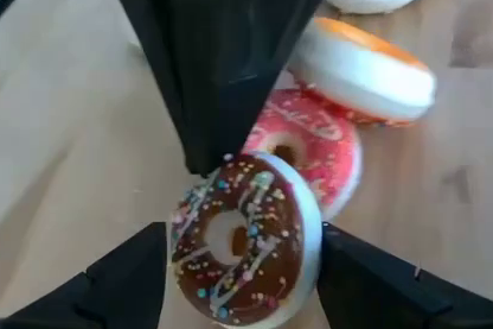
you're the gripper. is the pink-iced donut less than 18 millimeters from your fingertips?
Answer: nope
